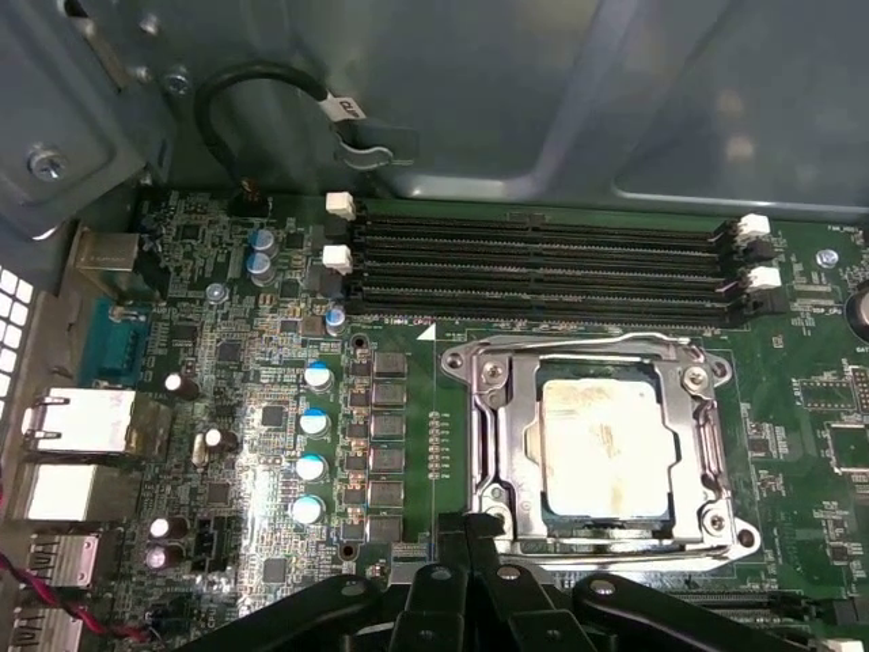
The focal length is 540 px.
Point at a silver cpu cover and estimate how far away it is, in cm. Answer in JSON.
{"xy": [595, 451], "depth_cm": 16.9}
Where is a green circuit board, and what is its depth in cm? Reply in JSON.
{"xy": [794, 404], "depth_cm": 18.8}
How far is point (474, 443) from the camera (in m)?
0.17
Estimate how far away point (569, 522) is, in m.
0.17
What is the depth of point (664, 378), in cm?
18.0
